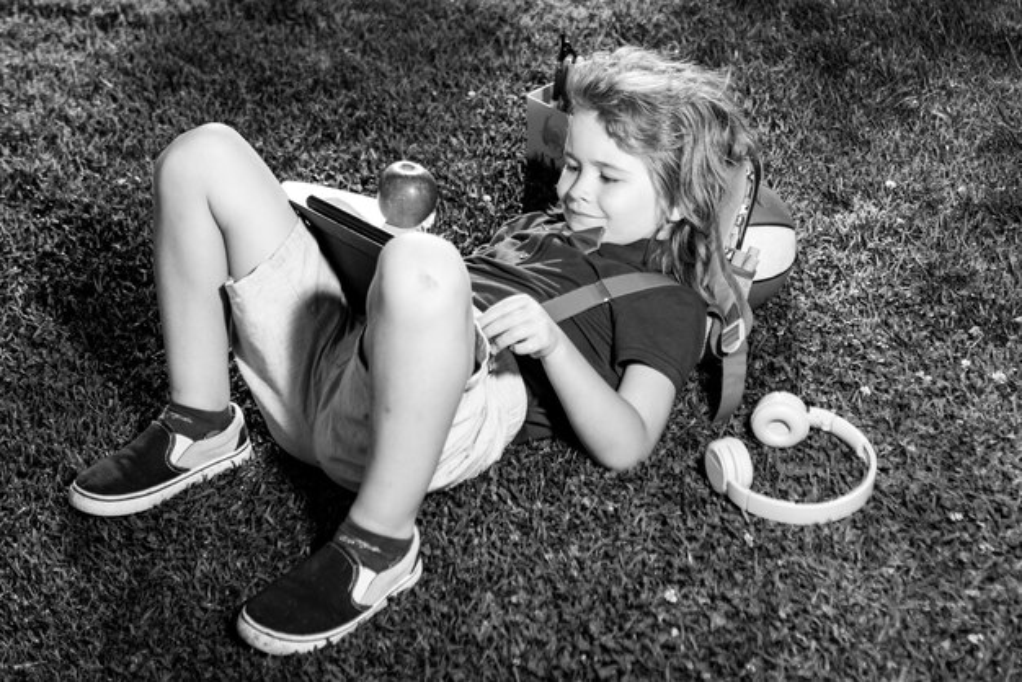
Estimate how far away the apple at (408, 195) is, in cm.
351.2
